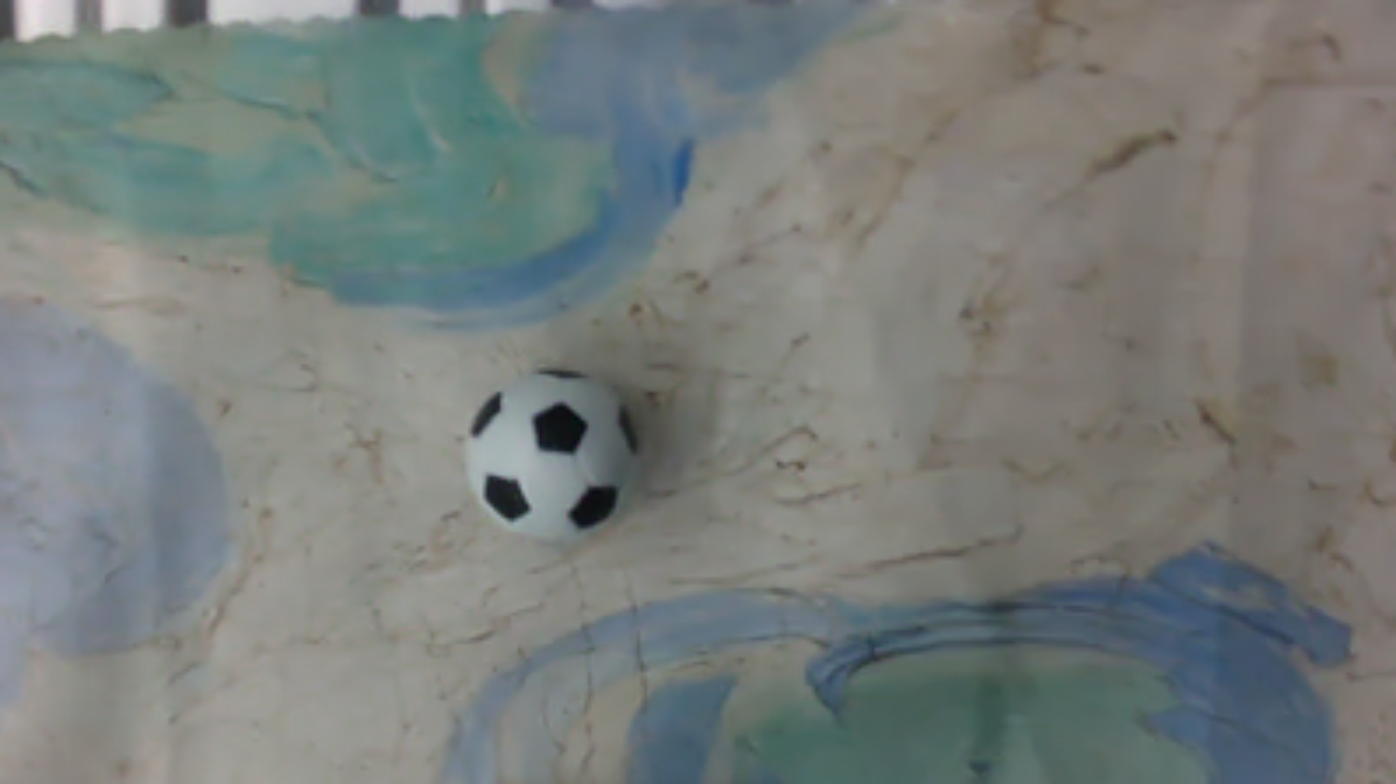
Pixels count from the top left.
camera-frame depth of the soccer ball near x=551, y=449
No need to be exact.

About 30 cm.

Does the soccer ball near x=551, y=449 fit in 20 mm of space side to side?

no

